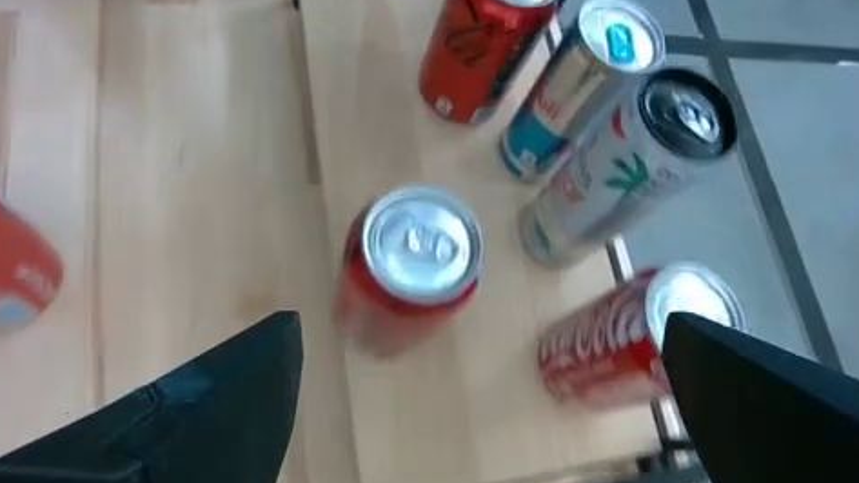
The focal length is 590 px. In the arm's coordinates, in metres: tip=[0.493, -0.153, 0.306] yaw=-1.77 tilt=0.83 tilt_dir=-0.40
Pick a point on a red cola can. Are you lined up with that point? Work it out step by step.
Red cola can: at (602, 367)
Going straight down, the gripper lands at: (363, 466)
Offset right in the image ≈ 0.112 m
Offset up in the image ≈ 0.043 m
Image right, in the arm's axes = (cos(yaw), sin(yaw)) = (cos(-1.77), sin(-1.77)) = (-0.198, -0.980)
Image up, in the arm's axes = (-sin(yaw), cos(yaw)) = (0.980, -0.198)
Move = offset right · image right + offset up · image up = 0.112 · (-0.198, -0.980) + 0.043 · (0.980, -0.198) = (0.020, -0.118) m
New position = tip + move = (0.493, -0.153) + (0.020, -0.118) = (0.513, -0.271) m
Length of the move = √(0.020² + (-0.118)²) = 0.120 m
Lined up (within 0.02 m)? 0.120 ≥ 0.02, so no
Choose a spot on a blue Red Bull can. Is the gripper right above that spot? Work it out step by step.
Blue Red Bull can: at (611, 49)
Going straight down, the gripper lands at: (363, 466)
Offset right in the image ≈ 0.107 m
Offset up in the image ≈ 0.199 m
Image right, in the arm's axes = (cos(yaw), sin(yaw)) = (cos(-1.77), sin(-1.77)) = (-0.198, -0.980)
Image up, in the arm's axes = (-sin(yaw), cos(yaw)) = (0.980, -0.198)
Move = offset right · image right + offset up · image up = 0.107 · (-0.198, -0.980) + 0.199 · (0.980, -0.198) = (0.174, -0.144) m
New position = tip + move = (0.493, -0.153) + (0.174, -0.144) = (0.667, -0.297) m
Length of the move = √(0.174² + (-0.144)²) = 0.226 m
Lined up (within 0.02 m)? 0.226 ≥ 0.02, so no
